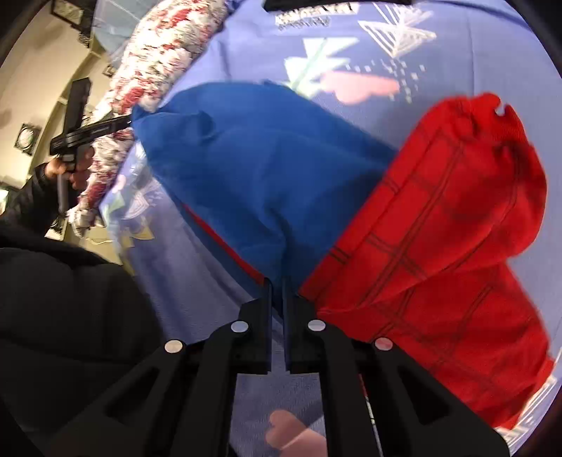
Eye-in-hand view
> the spot at (x=191, y=98) further than 20 cm from cam
Write 1 for yes and 0 for no.
1
> Please compare the spot at (x=386, y=246) and the spot at (x=293, y=146) and say which is nearer to the camera. Tell me briefly.
The spot at (x=386, y=246) is in front.
> Work out how far the spot at (x=131, y=139) is from the camera's viewpoint. [cm] Tell me briefly.
Roughly 42.8 cm from the viewpoint.
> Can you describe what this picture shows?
A black gripper reaches toward blue and red cloth items lying on a patterned lilac sheet, with another black gripper visible at the upper left.
> What depth would a depth sensor at the camera report for the spot at (x=266, y=168)? [cm] Tell me briefly.
About 17.4 cm from the camera.
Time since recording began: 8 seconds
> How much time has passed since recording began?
8 seconds have passed since recording began.
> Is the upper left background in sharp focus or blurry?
Blurry
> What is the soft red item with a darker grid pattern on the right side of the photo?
A piece of checked fabric
